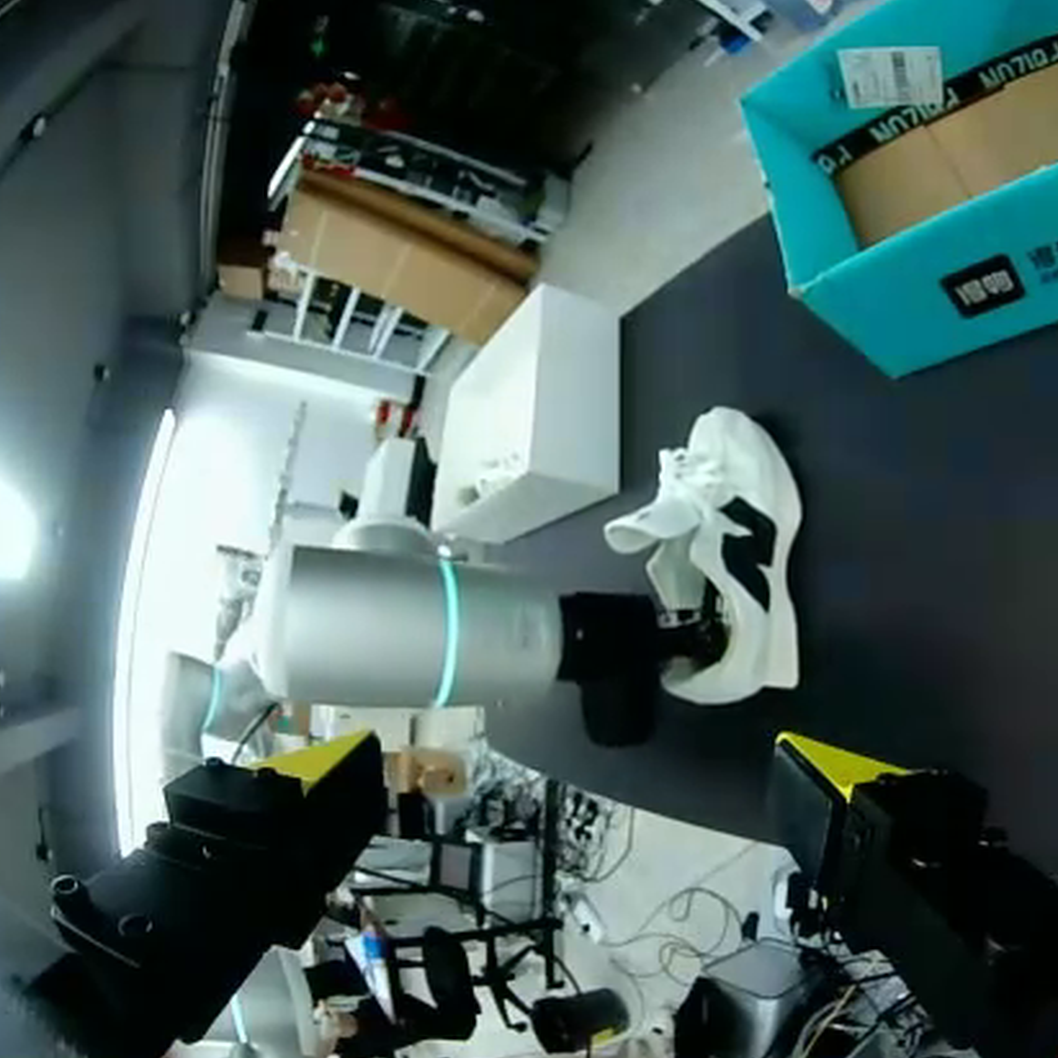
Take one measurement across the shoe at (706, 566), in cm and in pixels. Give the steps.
Real size ≈ 14.3 cm
Endpoints: (654, 587), (797, 530)
Size in pixels = √((797 − 654)² + (587 − 530)²) = 154 px
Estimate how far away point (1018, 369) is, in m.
0.30
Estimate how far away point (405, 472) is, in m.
1.89
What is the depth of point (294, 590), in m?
0.27
